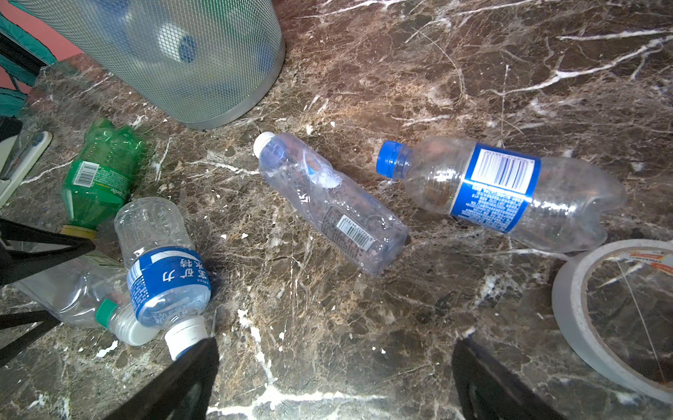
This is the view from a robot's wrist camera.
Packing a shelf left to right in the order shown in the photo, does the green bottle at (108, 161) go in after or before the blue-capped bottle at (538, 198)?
Before
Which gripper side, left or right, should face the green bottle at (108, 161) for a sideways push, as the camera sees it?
Left
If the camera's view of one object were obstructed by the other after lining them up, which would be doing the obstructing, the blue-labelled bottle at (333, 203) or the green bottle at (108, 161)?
The blue-labelled bottle
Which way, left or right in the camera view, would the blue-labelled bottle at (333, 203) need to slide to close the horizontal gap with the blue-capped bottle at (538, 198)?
Right
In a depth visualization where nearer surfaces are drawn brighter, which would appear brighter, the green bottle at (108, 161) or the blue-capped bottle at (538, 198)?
The blue-capped bottle
